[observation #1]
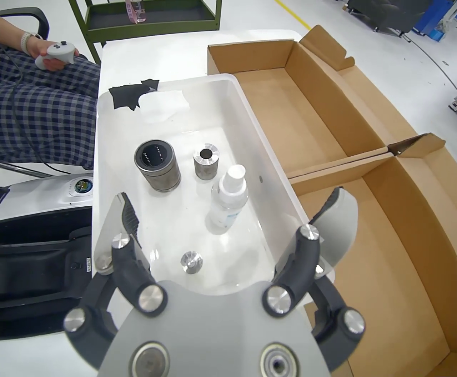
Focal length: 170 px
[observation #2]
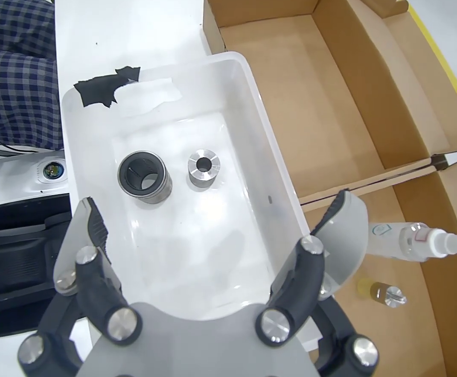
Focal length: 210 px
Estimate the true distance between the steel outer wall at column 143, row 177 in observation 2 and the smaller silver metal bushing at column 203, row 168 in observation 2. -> Best guess: 0.083 m.
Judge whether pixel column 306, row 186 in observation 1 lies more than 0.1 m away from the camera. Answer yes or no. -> Yes.
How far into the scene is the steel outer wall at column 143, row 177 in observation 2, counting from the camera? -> I'd say 0.258 m.
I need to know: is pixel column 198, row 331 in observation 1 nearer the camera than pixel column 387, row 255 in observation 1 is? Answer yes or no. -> Yes.
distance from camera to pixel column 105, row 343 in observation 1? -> Depth: 0.057 m.
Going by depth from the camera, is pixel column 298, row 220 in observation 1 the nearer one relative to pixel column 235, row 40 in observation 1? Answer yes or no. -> Yes.
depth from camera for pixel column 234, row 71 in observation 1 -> About 0.398 m.
